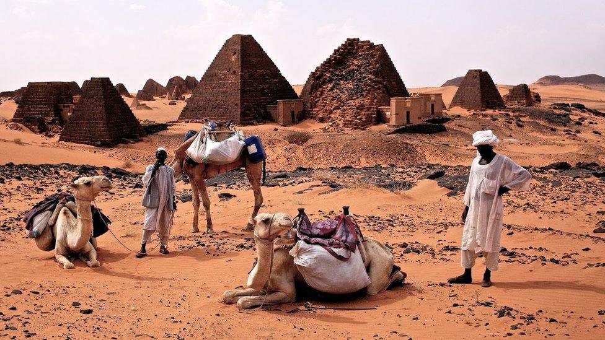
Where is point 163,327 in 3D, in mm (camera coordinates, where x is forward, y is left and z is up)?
(6602, 1382, -1569)

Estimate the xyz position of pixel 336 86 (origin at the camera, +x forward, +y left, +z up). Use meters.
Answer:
(37.66, -1.91, 4.74)

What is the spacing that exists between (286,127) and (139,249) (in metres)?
26.1

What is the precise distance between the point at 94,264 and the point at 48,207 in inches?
50.2

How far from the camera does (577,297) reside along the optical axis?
728cm

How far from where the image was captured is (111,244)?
10.9 meters

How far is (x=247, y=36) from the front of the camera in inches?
1505

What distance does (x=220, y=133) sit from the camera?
11.2 m

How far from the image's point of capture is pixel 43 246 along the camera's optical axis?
31.5 ft

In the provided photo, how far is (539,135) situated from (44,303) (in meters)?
31.9

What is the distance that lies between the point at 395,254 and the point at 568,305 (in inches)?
120

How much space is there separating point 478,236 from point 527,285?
33.8 inches

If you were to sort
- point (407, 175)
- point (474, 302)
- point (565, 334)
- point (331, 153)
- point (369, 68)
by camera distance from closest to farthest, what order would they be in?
point (565, 334) < point (474, 302) < point (407, 175) < point (331, 153) < point (369, 68)

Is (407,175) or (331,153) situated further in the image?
(331,153)

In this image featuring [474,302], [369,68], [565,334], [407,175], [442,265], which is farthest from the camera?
[369,68]

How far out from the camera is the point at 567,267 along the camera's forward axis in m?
8.59

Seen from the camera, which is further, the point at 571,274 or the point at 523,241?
the point at 523,241

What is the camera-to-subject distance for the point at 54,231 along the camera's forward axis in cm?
962

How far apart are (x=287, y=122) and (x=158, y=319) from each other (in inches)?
1207

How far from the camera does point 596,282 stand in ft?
25.8

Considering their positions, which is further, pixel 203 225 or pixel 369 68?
pixel 369 68

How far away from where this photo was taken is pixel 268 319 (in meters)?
6.69

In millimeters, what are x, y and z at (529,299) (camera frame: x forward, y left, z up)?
(7207, -2456, -1404)
